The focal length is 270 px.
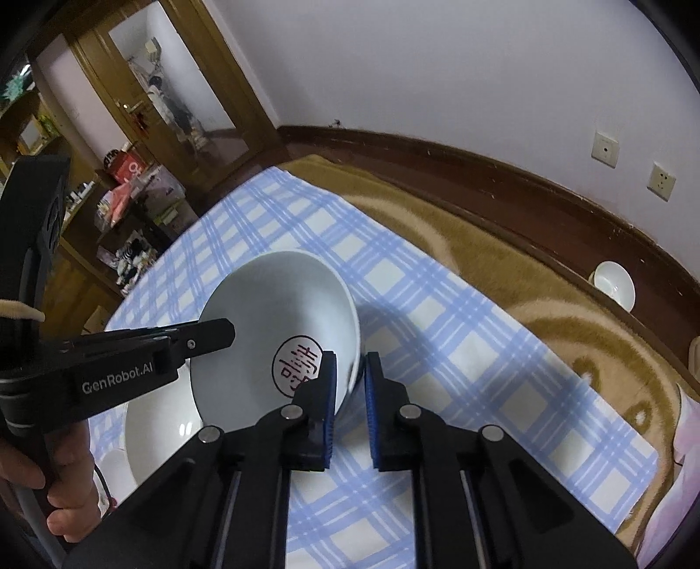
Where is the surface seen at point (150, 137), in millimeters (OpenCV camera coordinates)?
(-1319, -1014, 1206)

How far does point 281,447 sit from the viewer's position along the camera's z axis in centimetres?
6.2

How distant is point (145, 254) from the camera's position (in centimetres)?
113.2

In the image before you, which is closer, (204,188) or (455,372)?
(455,372)

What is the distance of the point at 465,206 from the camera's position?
0.85 metres

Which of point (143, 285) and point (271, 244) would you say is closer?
point (271, 244)

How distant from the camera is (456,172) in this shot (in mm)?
965

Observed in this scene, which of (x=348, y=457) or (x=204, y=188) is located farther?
(x=204, y=188)

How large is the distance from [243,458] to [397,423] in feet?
0.15

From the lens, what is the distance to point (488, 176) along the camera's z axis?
0.85 m

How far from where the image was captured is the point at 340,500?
0.461 ft

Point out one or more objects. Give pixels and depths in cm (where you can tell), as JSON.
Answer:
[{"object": "small white bowl", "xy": [613, 282]}, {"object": "brown blanket", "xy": [547, 307], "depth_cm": 17.6}]

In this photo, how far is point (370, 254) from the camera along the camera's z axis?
0.26 meters

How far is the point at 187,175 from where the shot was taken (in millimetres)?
1554

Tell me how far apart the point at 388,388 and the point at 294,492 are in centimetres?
13.5

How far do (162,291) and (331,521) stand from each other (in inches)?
15.57

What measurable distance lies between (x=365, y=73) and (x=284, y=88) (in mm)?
786

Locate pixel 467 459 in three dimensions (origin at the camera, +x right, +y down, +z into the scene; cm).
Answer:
(3.5, 4.9, 6.2)
